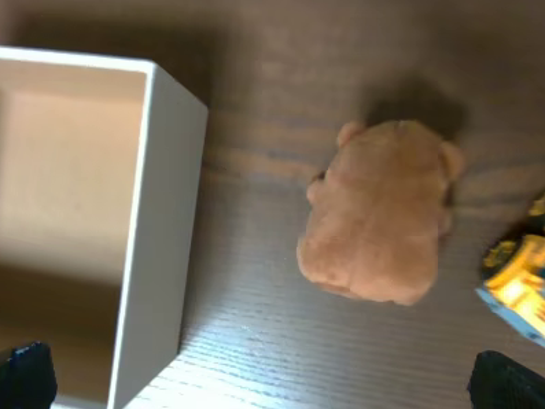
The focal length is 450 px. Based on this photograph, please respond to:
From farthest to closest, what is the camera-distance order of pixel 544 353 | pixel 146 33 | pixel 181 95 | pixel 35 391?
pixel 146 33 > pixel 544 353 > pixel 181 95 > pixel 35 391

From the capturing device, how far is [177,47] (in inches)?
12.87

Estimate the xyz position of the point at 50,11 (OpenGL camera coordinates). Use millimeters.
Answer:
(-171, 148, -339)

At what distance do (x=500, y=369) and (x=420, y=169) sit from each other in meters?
0.158

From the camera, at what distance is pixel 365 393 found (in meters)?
0.306

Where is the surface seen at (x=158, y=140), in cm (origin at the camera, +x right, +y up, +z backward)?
(-6.2, 3.5, -24.2)

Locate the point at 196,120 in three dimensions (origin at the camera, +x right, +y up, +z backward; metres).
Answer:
(-0.051, 0.057, -0.300)

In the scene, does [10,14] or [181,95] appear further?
[10,14]

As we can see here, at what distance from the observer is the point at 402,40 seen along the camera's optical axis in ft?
1.010

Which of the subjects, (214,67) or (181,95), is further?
(214,67)

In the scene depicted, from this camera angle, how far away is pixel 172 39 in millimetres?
328

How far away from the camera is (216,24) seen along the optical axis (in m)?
0.324

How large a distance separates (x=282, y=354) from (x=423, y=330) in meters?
0.099

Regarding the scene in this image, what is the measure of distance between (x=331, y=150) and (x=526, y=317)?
15.7cm

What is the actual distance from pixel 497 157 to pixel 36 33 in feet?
1.145

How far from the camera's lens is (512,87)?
0.299m

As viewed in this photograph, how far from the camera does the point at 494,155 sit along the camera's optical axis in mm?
299

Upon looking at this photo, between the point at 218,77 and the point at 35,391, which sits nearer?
the point at 35,391

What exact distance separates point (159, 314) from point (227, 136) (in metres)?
0.132

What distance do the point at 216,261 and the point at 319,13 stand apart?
0.190m

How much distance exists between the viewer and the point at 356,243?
0.230m

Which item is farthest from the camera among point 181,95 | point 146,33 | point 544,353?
point 146,33

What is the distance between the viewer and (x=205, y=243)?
0.322m
